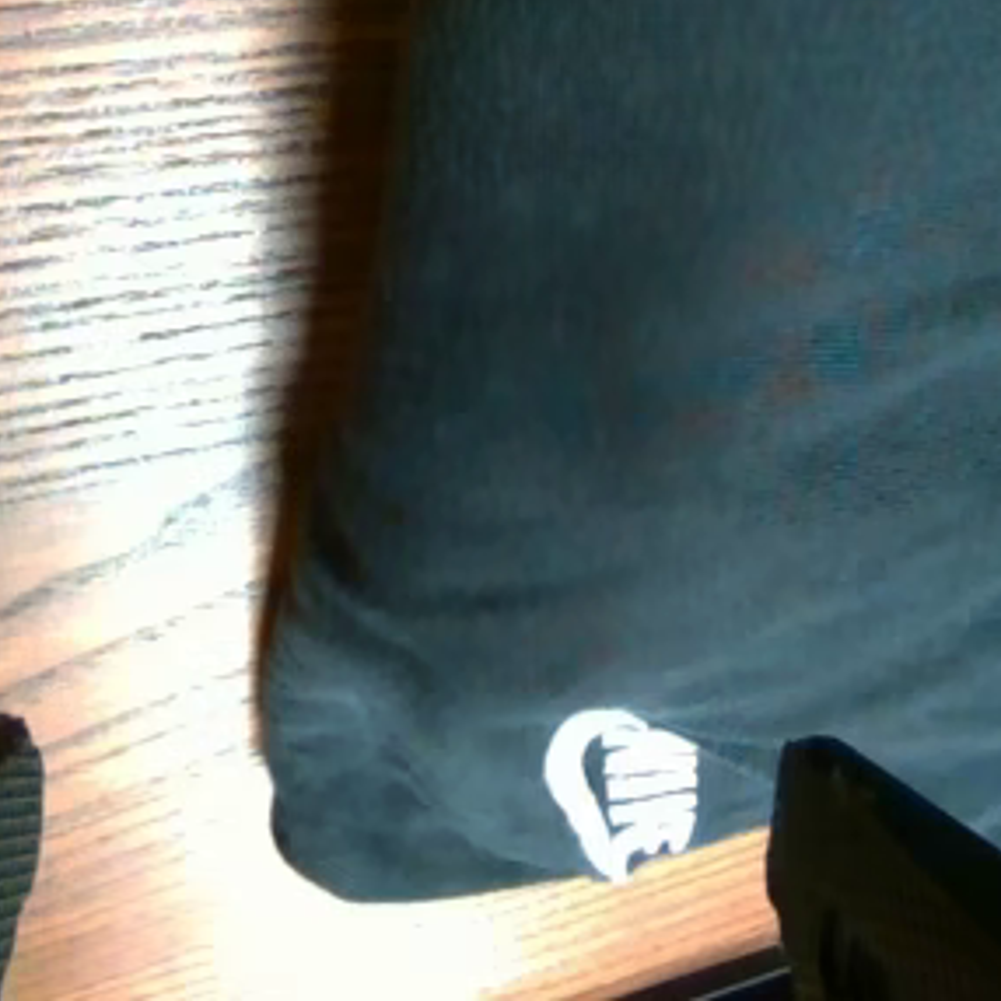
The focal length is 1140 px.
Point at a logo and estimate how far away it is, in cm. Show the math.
Pixel: (614, 768)
Edges: (566, 814), (694, 750)
Apparent size = √((694 - 566)² + (814 - 750)²) = 143 px
Physical size ≈ 2.2 cm
Depth = focal length · physical size / apparent size = 1140 · 2.2 / 143 = 17.5 cm
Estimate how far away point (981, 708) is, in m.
0.186
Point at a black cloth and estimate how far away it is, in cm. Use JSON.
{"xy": [957, 155], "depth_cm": 12.0}
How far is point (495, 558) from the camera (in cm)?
13.9
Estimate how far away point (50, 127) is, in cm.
10.5
